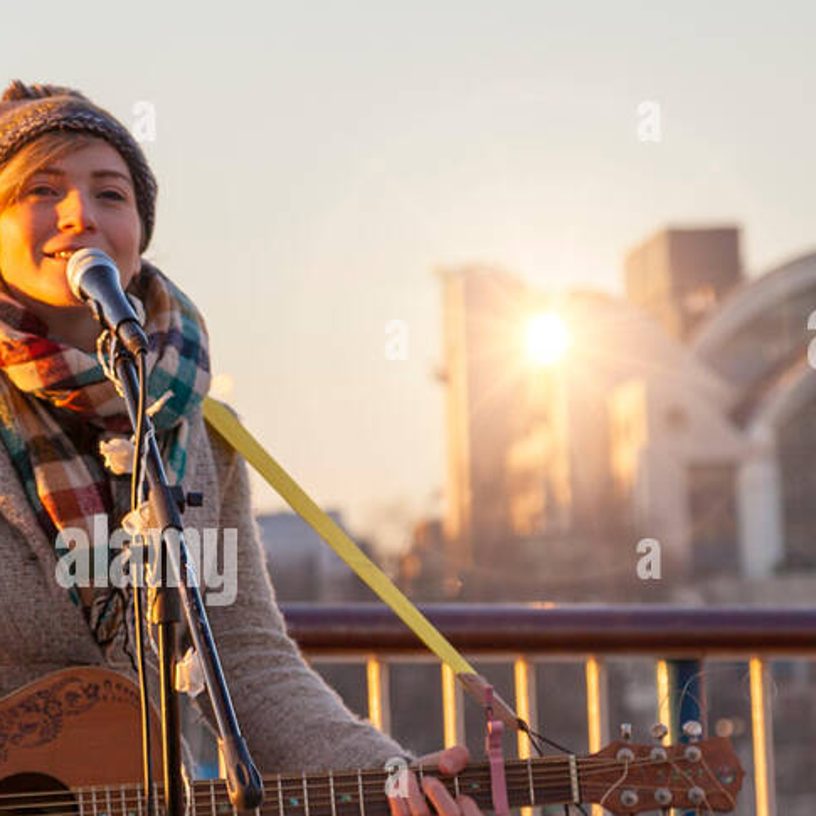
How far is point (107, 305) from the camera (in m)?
2.344
